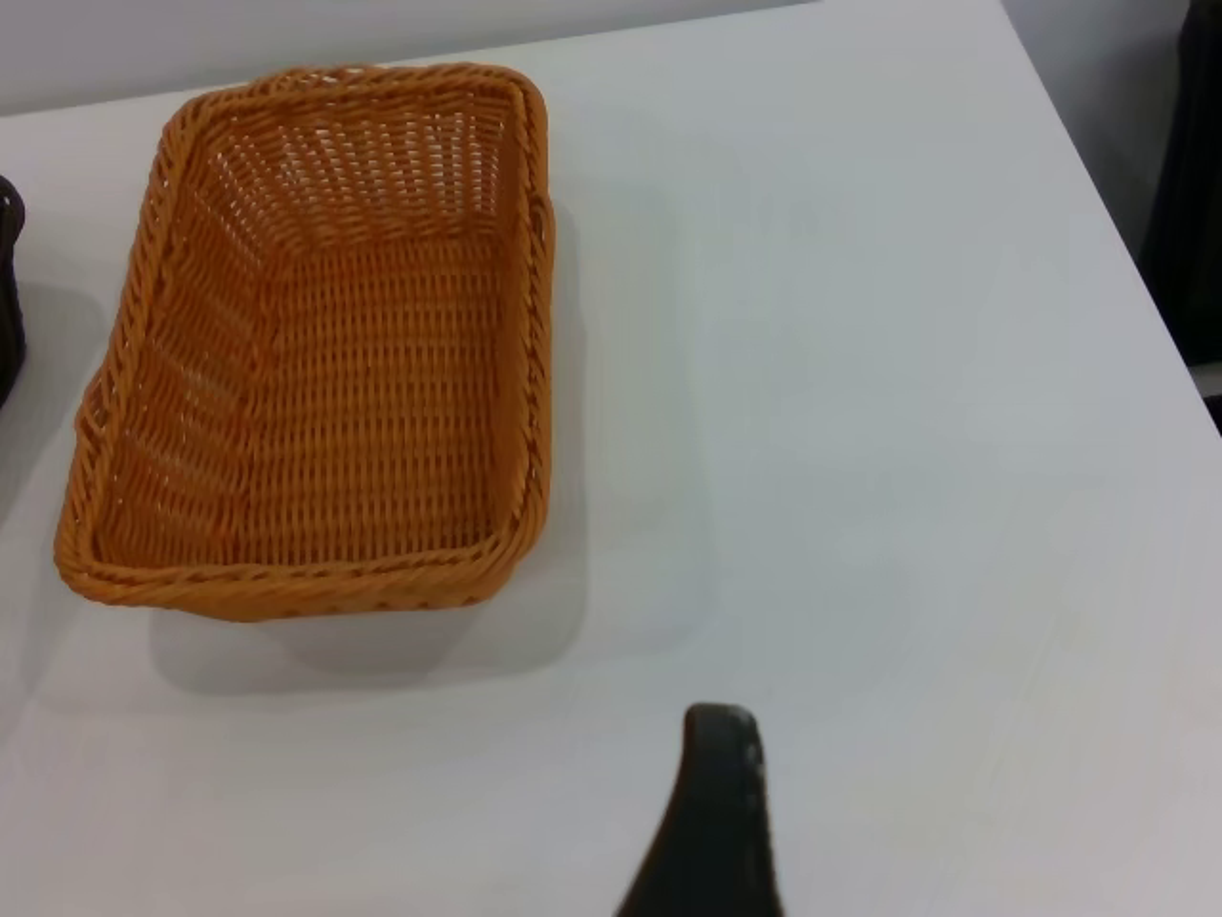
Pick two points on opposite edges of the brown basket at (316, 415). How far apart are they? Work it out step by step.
Physical size ≈ 20.2 cm
Edges: (111, 338), (548, 346)
Size in the image = √((548 − 111)² + (346 − 338)²) = 437 px
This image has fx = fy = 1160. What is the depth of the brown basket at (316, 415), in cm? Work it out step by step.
Distance = focal length × physical size ÷ size in the image = 1160 × 20.2 ÷ 437 = 53.6 cm
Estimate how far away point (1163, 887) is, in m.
0.442
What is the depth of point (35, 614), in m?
0.541
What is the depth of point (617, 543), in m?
0.537
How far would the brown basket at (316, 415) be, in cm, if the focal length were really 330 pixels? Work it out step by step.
Distance = focal length × physical size ÷ size in the image = 330 × 20.2 ÷ 437 = 15.3 cm
